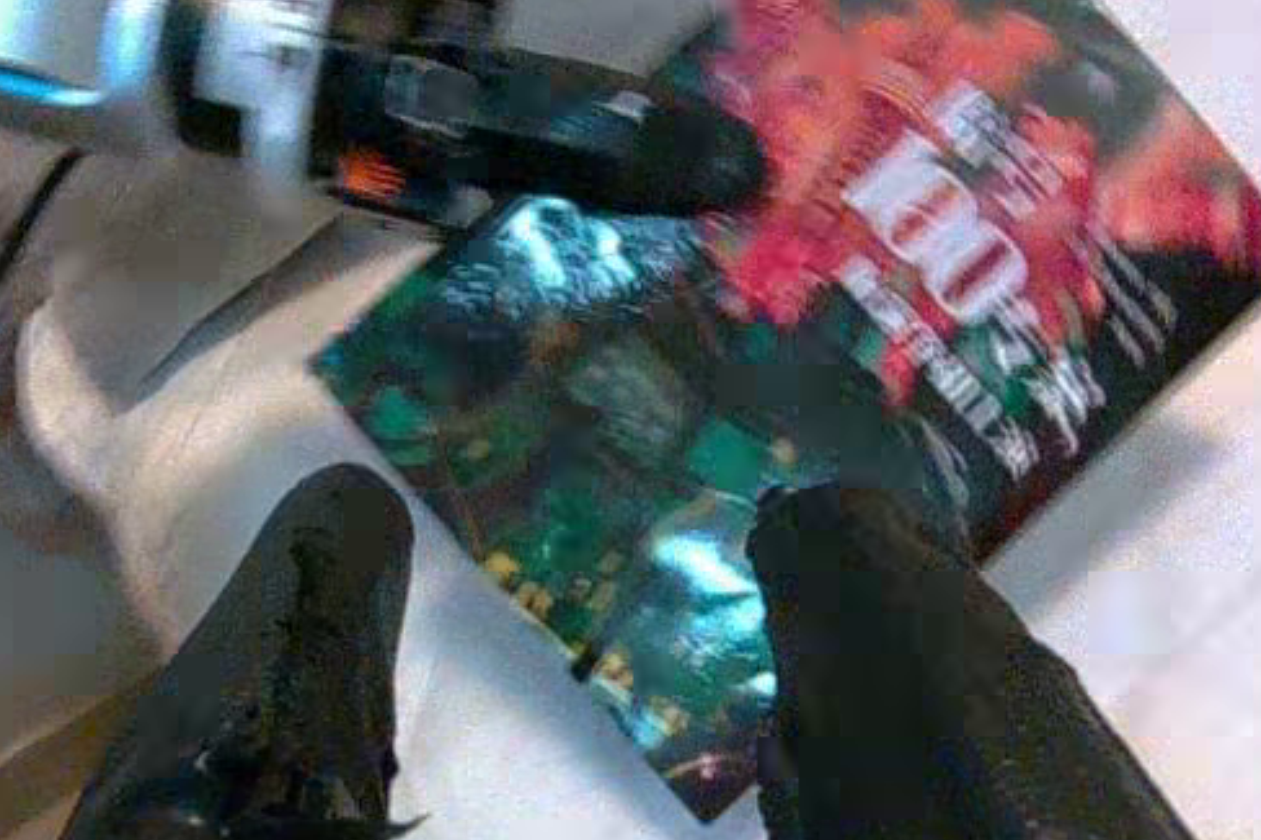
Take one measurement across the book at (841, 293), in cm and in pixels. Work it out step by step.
True span ≈ 19.8 cm
Endpoints: (512, 591), (1124, 39)
Apparent span = sqrt((1124 - 512)^2 + (591 - 39)^2) = 824 px
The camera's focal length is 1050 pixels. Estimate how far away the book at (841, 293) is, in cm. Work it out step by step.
Depth = focal length * true span / apparent span = 1050 * 19.8 / 824 = 25.2 cm
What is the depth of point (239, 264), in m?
0.425
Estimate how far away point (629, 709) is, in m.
0.237
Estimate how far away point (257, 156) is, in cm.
22.9
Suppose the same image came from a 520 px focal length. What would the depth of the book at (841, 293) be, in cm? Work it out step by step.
Depth = focal length * true span / apparent span = 520 * 19.8 / 824 = 12.5 cm
